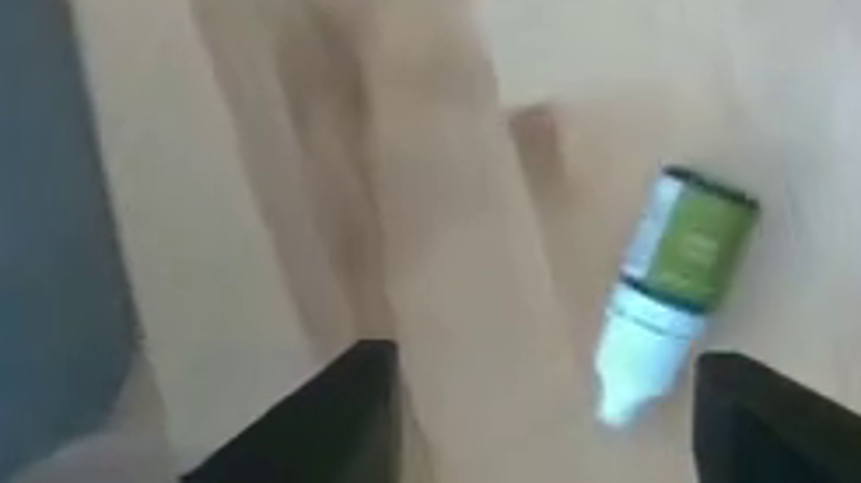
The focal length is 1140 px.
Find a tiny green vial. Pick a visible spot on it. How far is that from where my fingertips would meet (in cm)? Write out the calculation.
Where the fingertips would meet: pixel (552, 394), depth ≈ 11.0 cm
Tiny green vial: pixel (691, 239), depth ≈ 20.1 cm
Ahead = object depth - fingertip depth = 20.1 - 11.0 = 9.1 cm
Right of the fingertips ≈ 3.3 cm
Down from the fingertips ≈ -1.1 cm
Distance = √(ahead² + right² + down²) = √(9.1² + 3.3² + (-1.1)²) = 9.7 cm
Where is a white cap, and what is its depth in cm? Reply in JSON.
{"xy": [652, 330], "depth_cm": 20.4}
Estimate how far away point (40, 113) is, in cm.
22.1
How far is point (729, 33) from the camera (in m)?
0.217
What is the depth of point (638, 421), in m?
0.221
